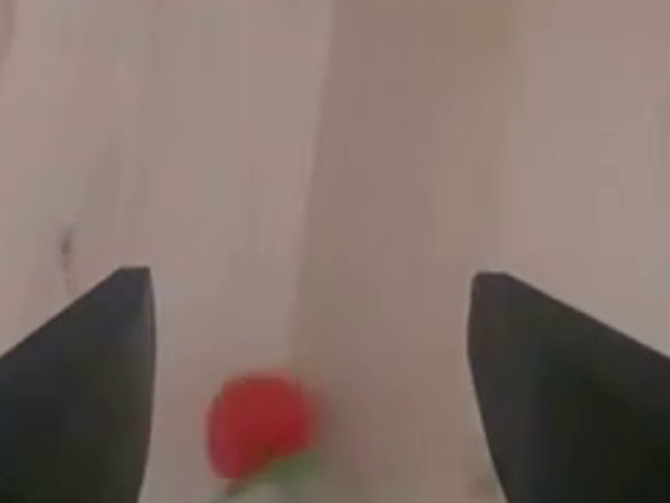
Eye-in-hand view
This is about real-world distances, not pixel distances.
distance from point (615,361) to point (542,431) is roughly 11 mm
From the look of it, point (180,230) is 233 mm from the camera.
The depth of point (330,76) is 232 mm.
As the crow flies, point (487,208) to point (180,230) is 77 mm.
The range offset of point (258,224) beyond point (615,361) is 145 mm.
